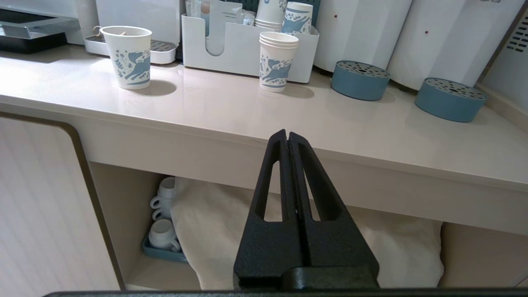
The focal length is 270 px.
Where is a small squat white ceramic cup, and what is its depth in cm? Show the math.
Position in the image: (279, 44)
Edges: (271, 91), (280, 33)
Apparent size = √((280 - 271)² + (91 - 33)²) = 59 px
Physical size ≈ 11.0 cm
Depth = focal length × physical size / apparent size = 270 × 11.0 / 59 = 50.3 cm
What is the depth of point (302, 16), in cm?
53.6
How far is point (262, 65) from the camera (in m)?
0.52
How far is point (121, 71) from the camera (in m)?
0.44
